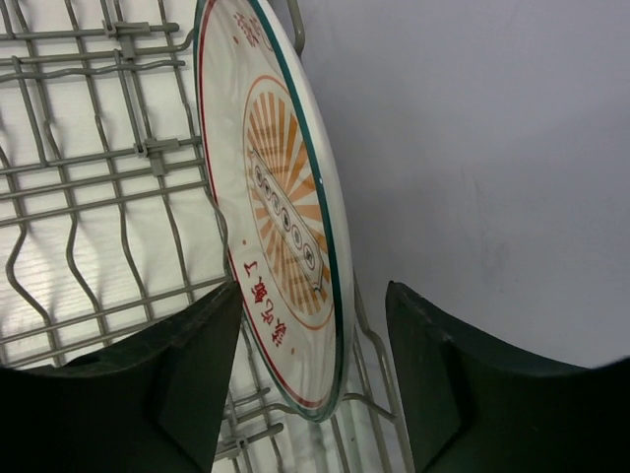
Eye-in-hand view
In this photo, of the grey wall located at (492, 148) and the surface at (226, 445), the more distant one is the surface at (226, 445).
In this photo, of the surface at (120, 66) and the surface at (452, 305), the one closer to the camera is the surface at (452, 305).
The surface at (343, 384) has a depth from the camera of 0.127 metres.
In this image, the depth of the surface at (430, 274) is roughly 0.215 metres.
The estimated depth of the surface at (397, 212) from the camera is 0.231 metres.
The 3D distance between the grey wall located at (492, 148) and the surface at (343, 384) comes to 0.114 metres.
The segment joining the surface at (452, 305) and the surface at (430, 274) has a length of 0.021 metres.
